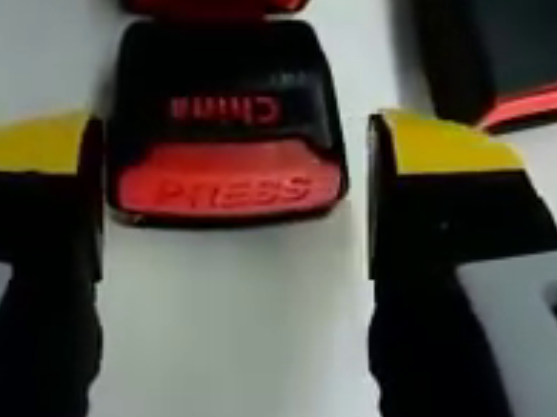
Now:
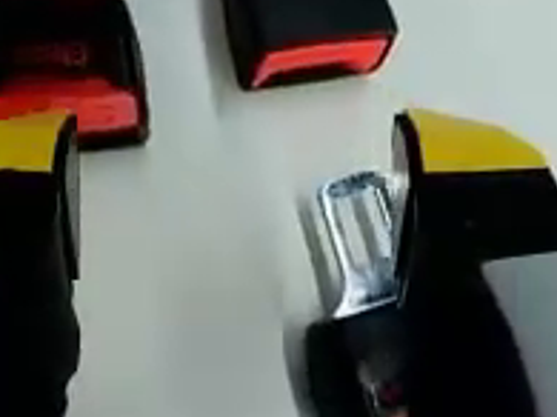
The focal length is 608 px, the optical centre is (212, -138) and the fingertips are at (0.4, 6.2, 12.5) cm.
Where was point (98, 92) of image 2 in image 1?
[292, 160]
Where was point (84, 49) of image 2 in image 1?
[272, 104]
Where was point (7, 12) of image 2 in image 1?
[160, 46]
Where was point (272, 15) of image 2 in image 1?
[498, 49]
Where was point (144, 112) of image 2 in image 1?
[345, 182]
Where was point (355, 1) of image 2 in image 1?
out of view
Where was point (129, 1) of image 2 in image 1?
[317, 31]
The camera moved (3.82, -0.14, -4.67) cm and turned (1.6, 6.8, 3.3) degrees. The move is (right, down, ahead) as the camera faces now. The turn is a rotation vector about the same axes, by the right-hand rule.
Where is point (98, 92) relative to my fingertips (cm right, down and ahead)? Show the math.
In image 1: (292, 160)
Lens distortion: too large to triangulate
Depth by eye ≈ 15.9 cm
Right of the camera ≈ -3.2 cm
Down from the camera ≈ 6.4 cm
From the fingertips = (right, down, depth) − fingertips = (-3.2, 6.4, 15.9) − (0.4, 6.2, 12.5) = (-3.6, 0.2, 3.4) cm
If I closed now, would that point be between the fingertips? no
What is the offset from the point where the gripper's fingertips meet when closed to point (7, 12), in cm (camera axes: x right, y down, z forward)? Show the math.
In image 1: (160, 46)
Lens distortion: too large to triangulate
Depth by eye ≈ 17.5 cm
Right of the camera ≈ -6.3 cm
Down from the camera ≈ 4.6 cm
From the fingertips = (right, down, depth) − fingertips = (-6.3, 4.6, 17.5) − (0.4, 6.2, 12.5) = (-6.7, -1.6, 5.0) cm
If I closed now, would that point be between the fingertips? no
